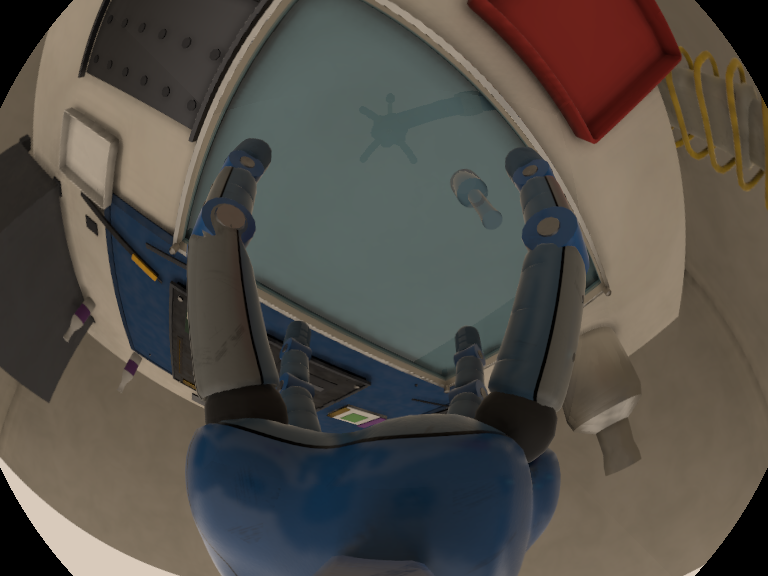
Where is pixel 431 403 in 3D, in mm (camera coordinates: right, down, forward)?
(180, 437, 888)

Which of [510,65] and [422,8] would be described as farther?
[510,65]

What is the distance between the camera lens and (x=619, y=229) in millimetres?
390

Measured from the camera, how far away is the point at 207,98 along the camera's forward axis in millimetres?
233

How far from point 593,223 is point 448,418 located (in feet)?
1.885

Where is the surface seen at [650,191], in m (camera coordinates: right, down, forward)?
(0.593, -0.215, 0.314)

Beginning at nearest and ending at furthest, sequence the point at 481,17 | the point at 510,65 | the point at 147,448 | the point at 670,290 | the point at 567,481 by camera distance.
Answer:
the point at 481,17, the point at 510,65, the point at 670,290, the point at 567,481, the point at 147,448

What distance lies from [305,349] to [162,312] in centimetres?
80.4

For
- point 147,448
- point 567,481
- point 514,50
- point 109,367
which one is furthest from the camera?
point 109,367

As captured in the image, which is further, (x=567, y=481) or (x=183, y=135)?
(x=567, y=481)

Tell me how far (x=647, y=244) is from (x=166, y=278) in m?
1.272

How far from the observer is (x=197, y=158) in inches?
11.59

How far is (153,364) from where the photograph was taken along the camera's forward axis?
92.6cm

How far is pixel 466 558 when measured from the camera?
0.016 m

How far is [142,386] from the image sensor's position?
5.632ft

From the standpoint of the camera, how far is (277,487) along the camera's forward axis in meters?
0.028

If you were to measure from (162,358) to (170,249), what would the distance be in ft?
2.789

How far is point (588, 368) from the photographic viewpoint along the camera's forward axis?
0.561 m

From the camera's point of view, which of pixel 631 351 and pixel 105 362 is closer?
pixel 631 351

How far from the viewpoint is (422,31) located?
19.2 centimetres

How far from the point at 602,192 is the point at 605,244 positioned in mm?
139

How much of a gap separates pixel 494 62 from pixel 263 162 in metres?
0.367

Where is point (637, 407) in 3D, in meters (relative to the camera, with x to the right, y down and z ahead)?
(2.033, 0.959, 1.152)
